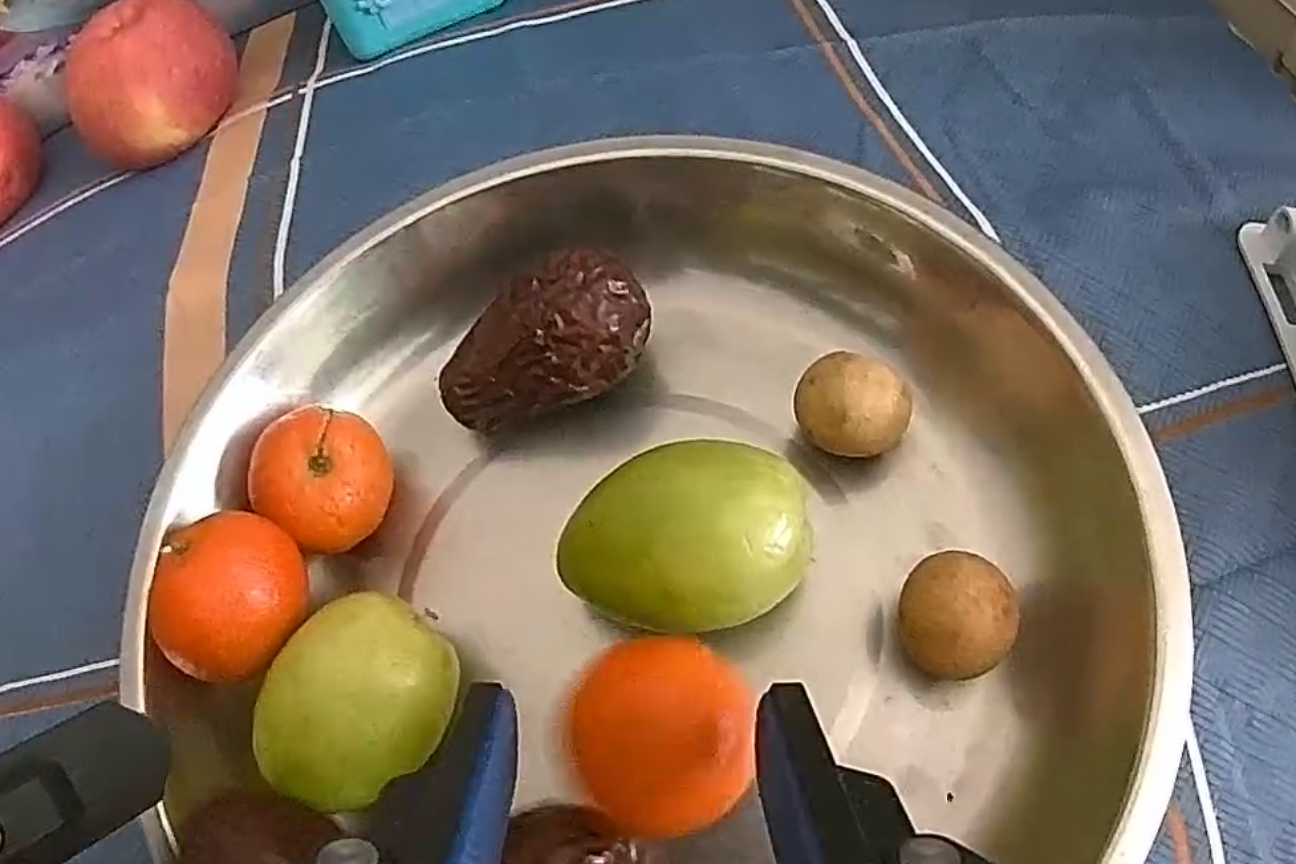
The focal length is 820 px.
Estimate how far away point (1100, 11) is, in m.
0.240
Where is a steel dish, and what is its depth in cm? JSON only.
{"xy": [1099, 437], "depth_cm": 14.9}
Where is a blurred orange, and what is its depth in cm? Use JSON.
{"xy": [663, 735], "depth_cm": 14.2}
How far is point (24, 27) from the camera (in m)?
0.274
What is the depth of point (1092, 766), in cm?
13.3
